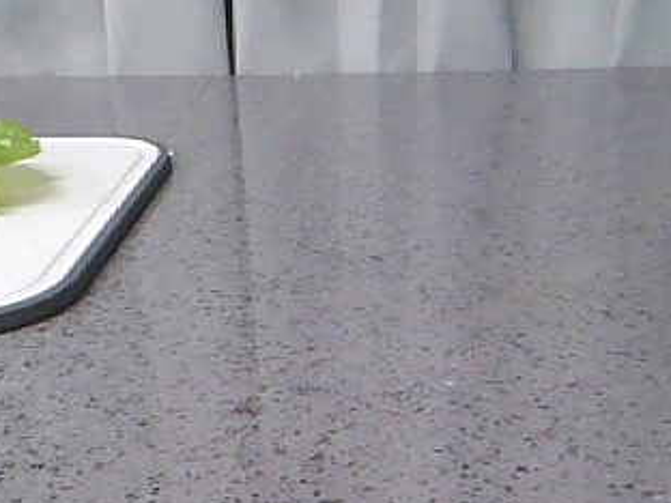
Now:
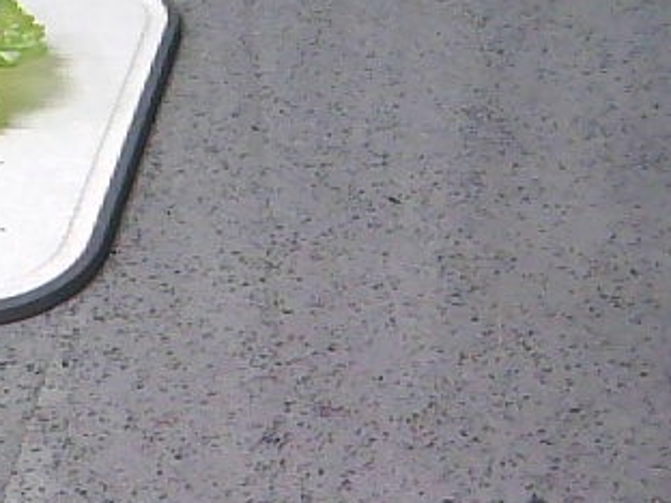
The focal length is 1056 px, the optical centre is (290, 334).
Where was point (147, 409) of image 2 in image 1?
[111, 393]
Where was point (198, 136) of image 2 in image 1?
[182, 224]
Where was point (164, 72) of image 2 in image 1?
[153, 185]
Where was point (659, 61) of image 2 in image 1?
[628, 175]
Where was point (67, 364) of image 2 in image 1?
[30, 364]
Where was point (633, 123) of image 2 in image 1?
[609, 209]
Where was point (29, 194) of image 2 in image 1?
[8, 252]
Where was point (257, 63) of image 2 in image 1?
[242, 183]
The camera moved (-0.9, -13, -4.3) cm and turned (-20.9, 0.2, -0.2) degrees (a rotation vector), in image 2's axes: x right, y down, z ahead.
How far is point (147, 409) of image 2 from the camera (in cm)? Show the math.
Same point in image 1: (111, 393)
Lens distortion: small
With the camera's turn undone = (111, 393) rotated by (20.9, -0.2, 0.2) degrees = (99, -4)
Shift in y = -4 − 409 = -413 px
Pixels from centre = -4 − 334 = -338 px
Depth = (focal length × move down − pixels from centre × move ahead) / shift = (1056 × (-13) − (-338) × (-4.3)) / (-413) = (-13728 − 1453.4) / (-413) = -15181.4 / (-413) = 36.8 cm
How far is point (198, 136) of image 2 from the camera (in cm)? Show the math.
Same point in image 1: (182, 224)
Lens distortion: small
With the camera's turn undone = (182, 224) rotated by (20.9, -0.2, 0.2) degrees = (167, -201)
Shift in y = -201 − 136 = -337 px
Pixels from centre = -201 − 334 = -535 px
Depth = (focal length × move down − pixels from centre × move ahead) / shift = (1056 × (-13) − (-535) × (-4.3)) / (-337) = (-13728 − 2300.5) / (-337) = -16028.5 / (-337) = 47.6 cm
